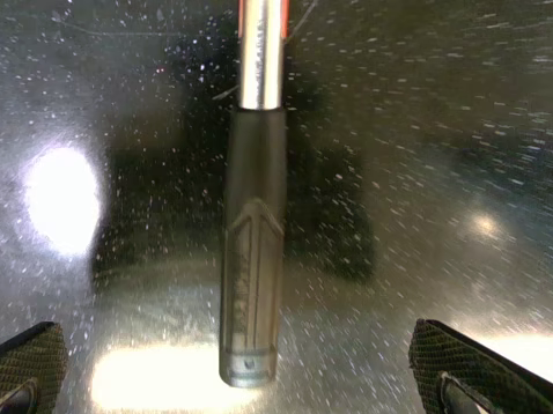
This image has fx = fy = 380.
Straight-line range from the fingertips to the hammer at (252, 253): 0.020 m.
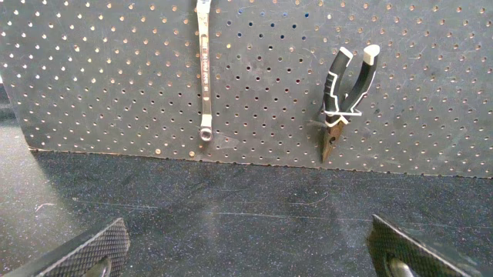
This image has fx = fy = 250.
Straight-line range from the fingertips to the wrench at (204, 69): 0.248 m.
